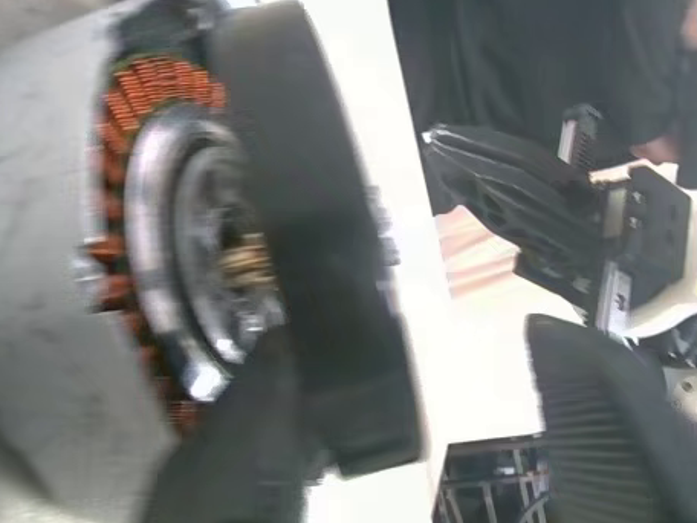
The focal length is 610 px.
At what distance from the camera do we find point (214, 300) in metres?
0.109

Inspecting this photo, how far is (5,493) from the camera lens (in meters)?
0.103

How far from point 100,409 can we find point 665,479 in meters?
0.076

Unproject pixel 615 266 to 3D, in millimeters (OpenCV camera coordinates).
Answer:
(94, 2, 210)

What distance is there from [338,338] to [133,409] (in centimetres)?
3.3

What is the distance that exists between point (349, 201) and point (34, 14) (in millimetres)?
95

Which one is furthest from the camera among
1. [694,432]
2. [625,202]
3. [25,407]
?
[625,202]

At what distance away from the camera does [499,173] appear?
0.711ft

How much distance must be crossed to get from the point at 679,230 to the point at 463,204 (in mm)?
75

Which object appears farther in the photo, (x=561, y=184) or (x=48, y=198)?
(x=561, y=184)

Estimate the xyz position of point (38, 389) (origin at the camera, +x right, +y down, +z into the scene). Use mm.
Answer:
(-46, 19, 89)

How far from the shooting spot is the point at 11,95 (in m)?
0.095

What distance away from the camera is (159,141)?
110 mm

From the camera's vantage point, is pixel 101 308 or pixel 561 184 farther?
pixel 561 184

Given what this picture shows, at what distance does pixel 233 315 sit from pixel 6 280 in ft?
0.129

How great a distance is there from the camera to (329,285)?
0.080 metres

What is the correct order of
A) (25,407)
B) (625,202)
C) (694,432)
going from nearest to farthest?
(694,432) < (25,407) < (625,202)

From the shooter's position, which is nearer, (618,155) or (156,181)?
(156,181)

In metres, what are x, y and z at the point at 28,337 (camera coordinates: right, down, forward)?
(-0.045, 0.011, 0.085)

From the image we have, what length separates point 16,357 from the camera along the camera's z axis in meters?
0.087

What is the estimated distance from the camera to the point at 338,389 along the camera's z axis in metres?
0.084

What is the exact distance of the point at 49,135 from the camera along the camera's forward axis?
88 millimetres

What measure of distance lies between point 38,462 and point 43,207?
0.044 meters
